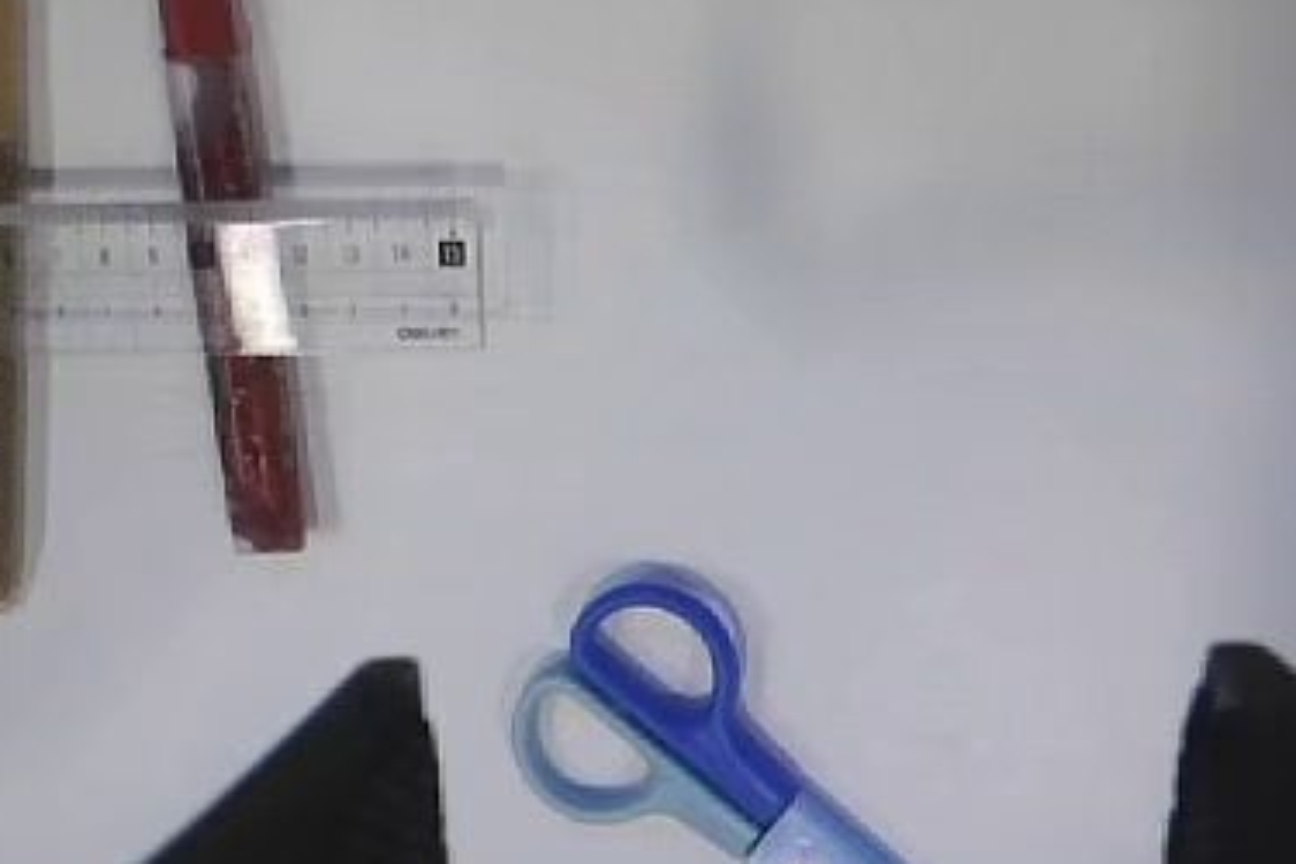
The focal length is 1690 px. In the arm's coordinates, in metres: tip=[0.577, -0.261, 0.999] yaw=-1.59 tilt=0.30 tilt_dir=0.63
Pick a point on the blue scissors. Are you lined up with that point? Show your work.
Blue scissors: at (775, 817)
Going straight down, the gripper lands at: (975, 278)
Offset right in the picture ≈ -0.036 m
Offset up in the picture ≈ -0.105 m
Picture right, in the arm's axes = (cos(yaw), sin(yaw)) = (cos(-1.59), sin(-1.59)) = (-0.019, -1.000)
Picture up, in the arm's axes = (-sin(yaw), cos(yaw)) = (1.000, -0.019)
Move = offset right × picture right + offset up × picture up = -0.036 × (-0.019, -1.000) + (-0.105) × (1.000, -0.019) = (-0.104, 0.038) m
Target = tip + move = (0.577, -0.261) + (-0.104, 0.038) = (0.473, -0.223) m
Length of the move = √((-0.104)² + 0.038²) = 0.111 m
Lined up (within 0.02 m)? 0.111 ≥ 0.02, so no
